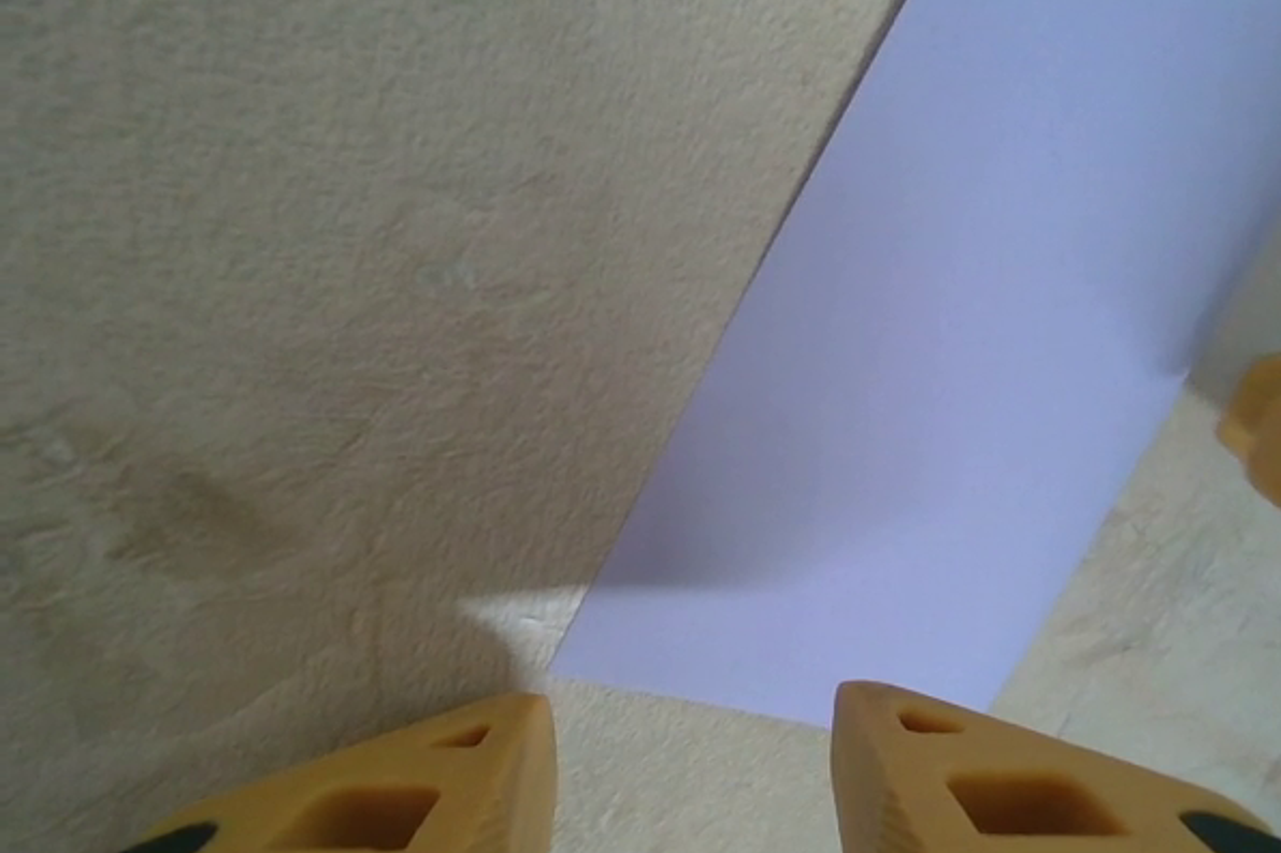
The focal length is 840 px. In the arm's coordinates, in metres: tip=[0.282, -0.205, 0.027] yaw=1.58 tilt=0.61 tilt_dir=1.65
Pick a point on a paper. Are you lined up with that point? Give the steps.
Paper: at (1101, 93)
Where the gripper would land if it went straight down: (628, 660)
Error right in the picture ≈ 0.075 m
Error up in the picture ≈ 0.064 m
Picture right, in the arm's axes = (cos(yaw), sin(yaw)) = (cos(1.58), sin(1.58)) = (-0.009, 1.000)
Picture up, in the arm's axes = (-sin(yaw), cos(yaw)) = (-1.000, -0.009)
Move = error right × picture right + error up × picture up = 0.075 × (-0.009, 1.000) + 0.064 × (-1.000, -0.009) = (-0.065, 0.074) m
Target = tip + move = (0.282, -0.205) + (-0.065, 0.074) = (0.217, -0.131) m
Distance to move = √((-0.065)² + 0.074²) = 0.098 m
Lined up (within 0.02 m)? 0.098 ≥ 0.02, so no
